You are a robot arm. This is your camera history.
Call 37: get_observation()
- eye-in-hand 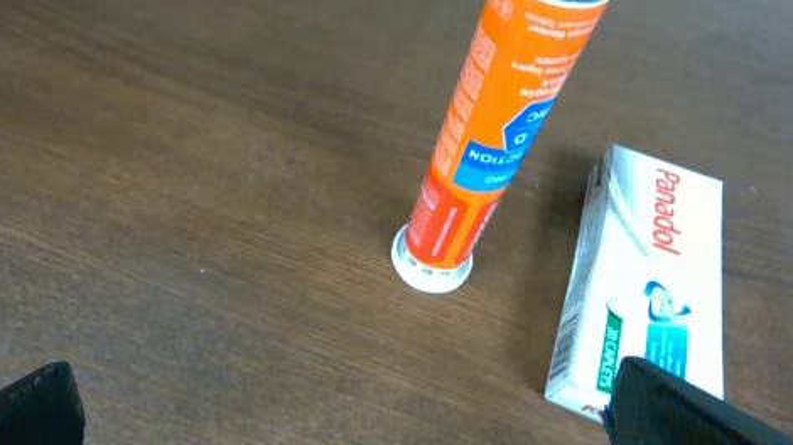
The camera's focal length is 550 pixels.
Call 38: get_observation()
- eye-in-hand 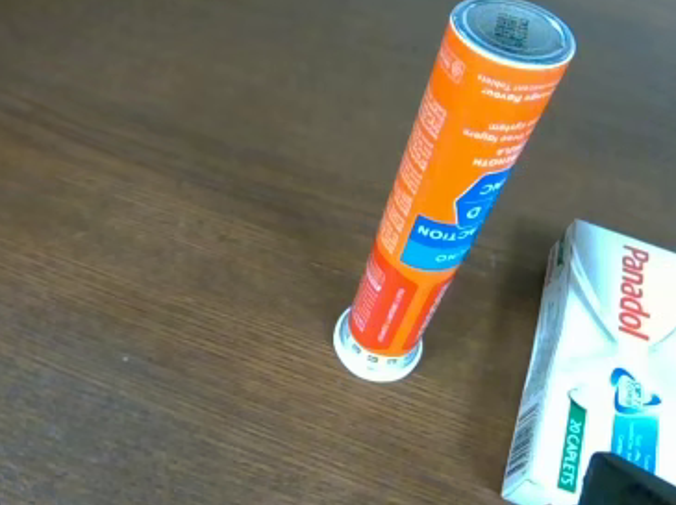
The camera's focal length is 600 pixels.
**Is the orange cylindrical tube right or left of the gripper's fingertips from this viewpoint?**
Right.

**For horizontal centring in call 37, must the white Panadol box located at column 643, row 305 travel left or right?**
Left.

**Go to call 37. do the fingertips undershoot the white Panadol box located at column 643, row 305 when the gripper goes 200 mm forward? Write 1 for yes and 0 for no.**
0

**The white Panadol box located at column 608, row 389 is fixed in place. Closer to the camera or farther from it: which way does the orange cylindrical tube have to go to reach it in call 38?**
Farther.

